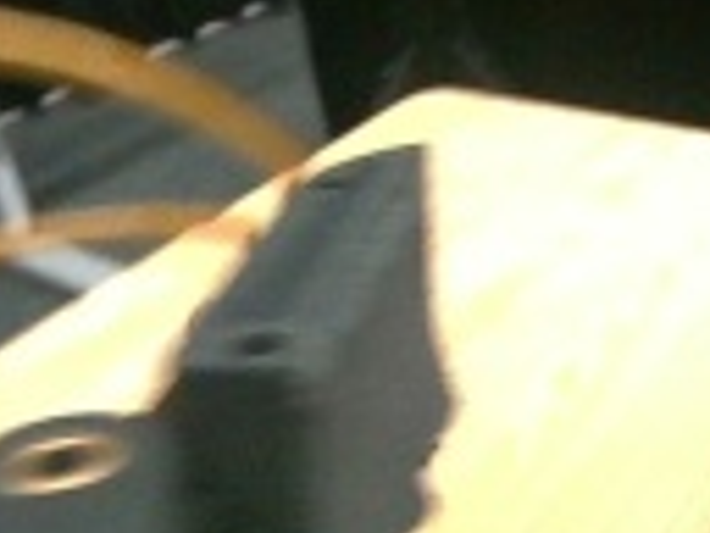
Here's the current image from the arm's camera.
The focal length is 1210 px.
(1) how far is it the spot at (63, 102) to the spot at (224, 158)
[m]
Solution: That's roughly 0.505 metres.
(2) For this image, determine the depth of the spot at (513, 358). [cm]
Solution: Approximately 51.9 centimetres.
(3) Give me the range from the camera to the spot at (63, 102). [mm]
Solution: 2548 millimetres from the camera.
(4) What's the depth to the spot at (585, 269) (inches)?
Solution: Maybe 22.4 inches.
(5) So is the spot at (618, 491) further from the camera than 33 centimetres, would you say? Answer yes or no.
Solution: Yes.
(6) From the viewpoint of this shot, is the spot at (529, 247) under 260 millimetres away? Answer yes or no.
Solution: No.
